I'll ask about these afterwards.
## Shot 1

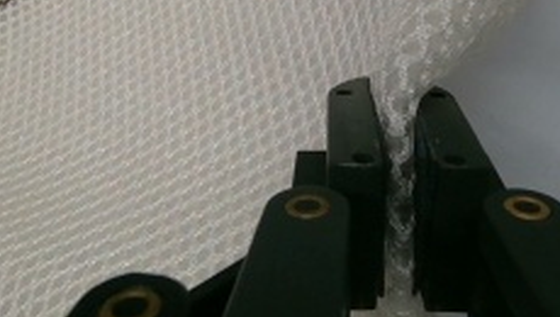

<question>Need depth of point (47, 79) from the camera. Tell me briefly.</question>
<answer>About 0.170 m from the camera.</answer>
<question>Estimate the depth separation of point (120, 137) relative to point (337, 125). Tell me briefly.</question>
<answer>0.061 m behind.</answer>
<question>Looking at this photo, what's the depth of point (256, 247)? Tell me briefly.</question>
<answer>Somewhere near 0.067 m.</answer>
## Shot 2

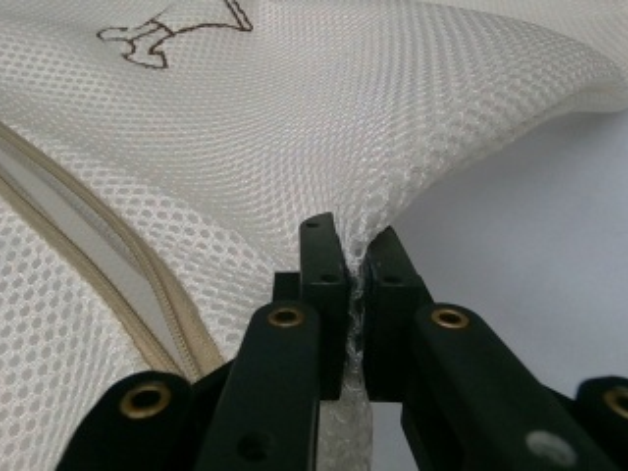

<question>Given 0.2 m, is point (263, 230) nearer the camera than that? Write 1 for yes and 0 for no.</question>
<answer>1</answer>
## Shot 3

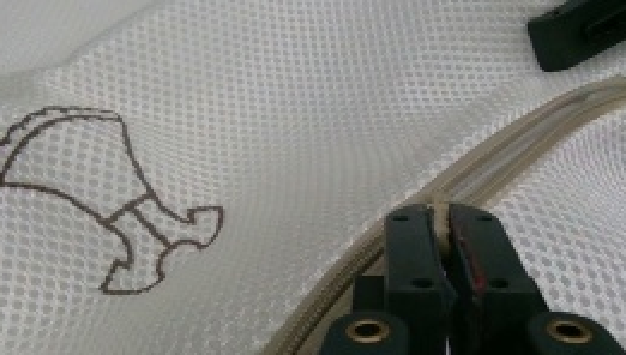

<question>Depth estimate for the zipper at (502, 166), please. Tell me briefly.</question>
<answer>About 0.157 m from the camera.</answer>
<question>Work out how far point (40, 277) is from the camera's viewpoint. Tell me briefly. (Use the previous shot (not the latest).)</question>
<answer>Around 0.137 m.</answer>
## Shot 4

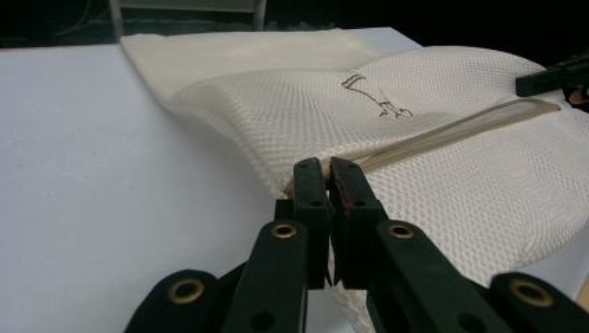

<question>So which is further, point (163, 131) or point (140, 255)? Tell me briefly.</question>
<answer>Point (163, 131) sits farther back.</answer>
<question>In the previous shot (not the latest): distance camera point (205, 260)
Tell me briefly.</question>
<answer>About 0.189 m.</answer>
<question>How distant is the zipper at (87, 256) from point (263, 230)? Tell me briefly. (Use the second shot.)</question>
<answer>That's roughly 0.059 m.</answer>
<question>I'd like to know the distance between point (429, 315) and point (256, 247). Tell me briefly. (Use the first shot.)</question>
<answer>approx 0.039 m</answer>
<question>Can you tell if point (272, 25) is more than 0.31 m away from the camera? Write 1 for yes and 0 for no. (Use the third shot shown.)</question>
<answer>0</answer>
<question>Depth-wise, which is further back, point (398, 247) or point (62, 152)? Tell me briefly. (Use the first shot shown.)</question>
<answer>Point (62, 152) is deeper.</answer>
